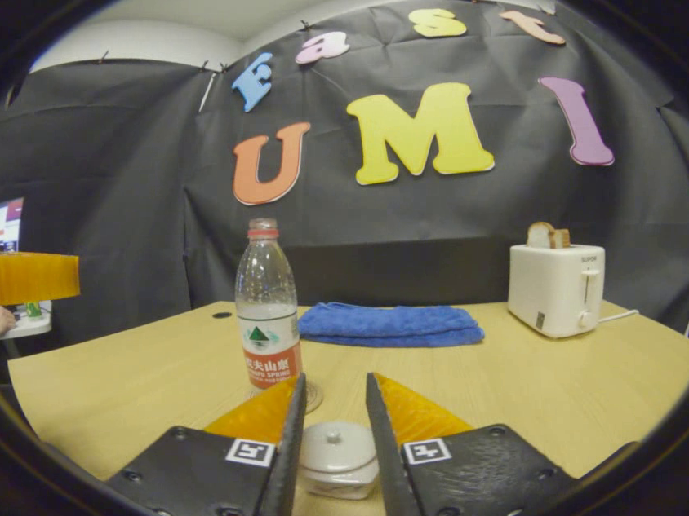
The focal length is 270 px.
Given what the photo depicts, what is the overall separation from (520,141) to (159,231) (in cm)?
116.0

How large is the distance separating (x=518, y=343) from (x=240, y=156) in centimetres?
98.2

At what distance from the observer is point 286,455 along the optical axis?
6.4 cm

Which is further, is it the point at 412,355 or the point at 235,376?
the point at 412,355

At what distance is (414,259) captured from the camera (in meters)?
0.592

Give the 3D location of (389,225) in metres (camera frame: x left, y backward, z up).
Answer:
(-0.108, -0.610, 0.088)

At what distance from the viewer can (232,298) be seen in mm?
810

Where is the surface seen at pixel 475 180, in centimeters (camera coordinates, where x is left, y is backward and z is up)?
(-30.0, -52.1, 20.1)

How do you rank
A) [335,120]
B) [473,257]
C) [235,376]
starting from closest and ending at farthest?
1. [235,376]
2. [473,257]
3. [335,120]

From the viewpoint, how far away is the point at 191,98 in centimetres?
88.8

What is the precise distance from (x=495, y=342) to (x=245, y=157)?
919mm

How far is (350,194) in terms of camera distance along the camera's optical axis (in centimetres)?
65.0

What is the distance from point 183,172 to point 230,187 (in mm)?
310

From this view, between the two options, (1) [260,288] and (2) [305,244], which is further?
(2) [305,244]

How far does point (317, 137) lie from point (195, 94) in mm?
879

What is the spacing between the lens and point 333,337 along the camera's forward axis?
1.484 ft

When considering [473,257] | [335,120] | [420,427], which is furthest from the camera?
[335,120]

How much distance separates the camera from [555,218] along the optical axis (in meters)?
0.444

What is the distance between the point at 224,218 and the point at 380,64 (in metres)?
0.775

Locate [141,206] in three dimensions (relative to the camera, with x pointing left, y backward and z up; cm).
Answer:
(74.1, -72.9, 21.6)

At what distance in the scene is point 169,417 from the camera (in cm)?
18.8

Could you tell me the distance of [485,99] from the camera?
477 millimetres

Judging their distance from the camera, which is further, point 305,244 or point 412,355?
point 305,244
